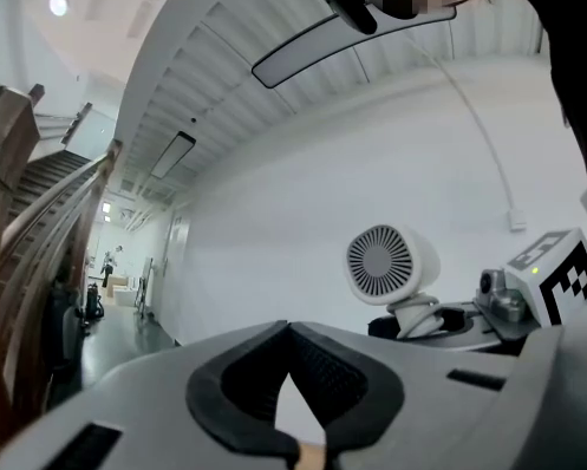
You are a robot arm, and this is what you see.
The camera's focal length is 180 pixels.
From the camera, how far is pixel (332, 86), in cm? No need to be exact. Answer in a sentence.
Pixel (332, 86) lies at roughly 130 cm from the camera.

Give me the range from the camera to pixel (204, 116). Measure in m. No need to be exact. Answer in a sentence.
Pixel (204, 116) sits 1.73 m from the camera.

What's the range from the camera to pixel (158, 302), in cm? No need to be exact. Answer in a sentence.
Looking through the camera, pixel (158, 302) is about 287 cm away.

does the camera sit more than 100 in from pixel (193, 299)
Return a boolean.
false

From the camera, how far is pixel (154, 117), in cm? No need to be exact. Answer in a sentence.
Relative to the camera, pixel (154, 117) sits at a depth of 164 cm.

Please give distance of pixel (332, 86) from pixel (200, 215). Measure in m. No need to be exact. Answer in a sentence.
From pixel (332, 86) to pixel (200, 215) it is 2.21 m.

